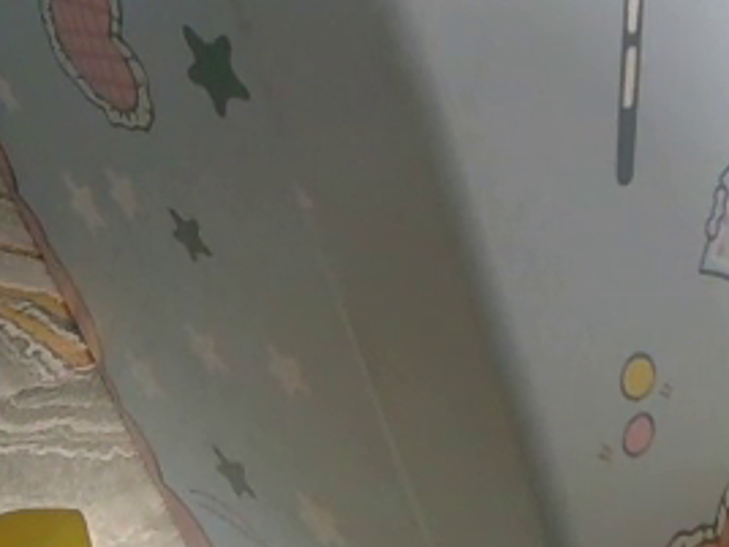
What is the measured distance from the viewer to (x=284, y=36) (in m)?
0.06

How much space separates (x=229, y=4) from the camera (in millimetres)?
63

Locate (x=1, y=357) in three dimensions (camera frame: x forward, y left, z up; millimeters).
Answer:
(122, 41, -9)

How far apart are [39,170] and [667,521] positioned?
0.218 ft

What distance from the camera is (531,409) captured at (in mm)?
65

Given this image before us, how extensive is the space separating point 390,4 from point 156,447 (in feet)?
0.28

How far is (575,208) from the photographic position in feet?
0.21

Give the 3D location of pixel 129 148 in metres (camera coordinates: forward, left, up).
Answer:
(0.086, 0.019, 0.010)

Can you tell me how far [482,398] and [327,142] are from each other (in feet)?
0.06

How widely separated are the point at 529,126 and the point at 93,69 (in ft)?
0.13

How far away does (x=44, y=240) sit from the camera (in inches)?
4.61

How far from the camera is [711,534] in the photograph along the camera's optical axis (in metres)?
0.08

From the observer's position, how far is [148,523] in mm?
140

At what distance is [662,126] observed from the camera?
0.223 feet

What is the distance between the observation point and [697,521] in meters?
0.08

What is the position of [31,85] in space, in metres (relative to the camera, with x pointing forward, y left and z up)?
(0.095, 0.030, 0.017)
